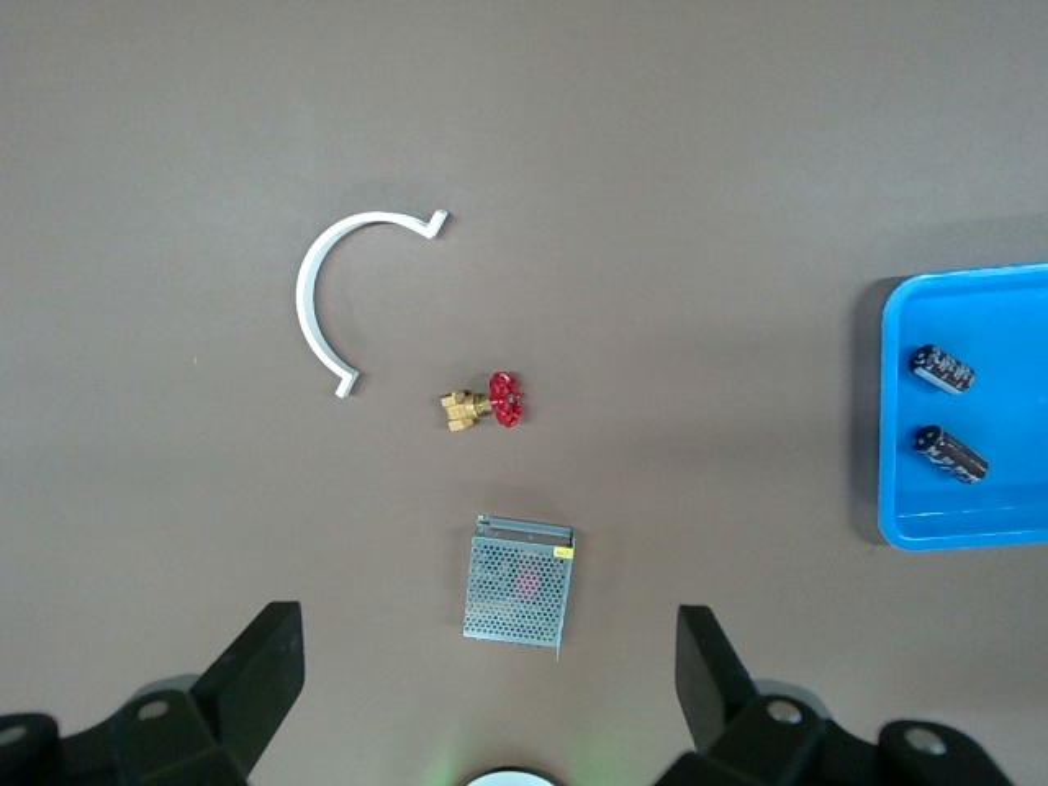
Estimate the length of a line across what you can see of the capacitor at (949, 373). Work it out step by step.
Actual span: about 5.6 cm
Opposite edges: (913, 353), (970, 385)
Apparent span = sqrt((970 - 913)^2 + (385 - 353)^2) = 65 px
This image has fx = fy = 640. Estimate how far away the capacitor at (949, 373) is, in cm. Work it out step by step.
Depth = focal length * actual span / apparent span = 640 * 5.6 / 65 = 55.1 cm
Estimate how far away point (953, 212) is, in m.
0.57
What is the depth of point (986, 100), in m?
0.55
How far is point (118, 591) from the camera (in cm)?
68.1
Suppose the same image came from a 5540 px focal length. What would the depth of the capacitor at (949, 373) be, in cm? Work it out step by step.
Depth = focal length * actual span / apparent span = 5540 * 5.6 / 65 = 477.3 cm
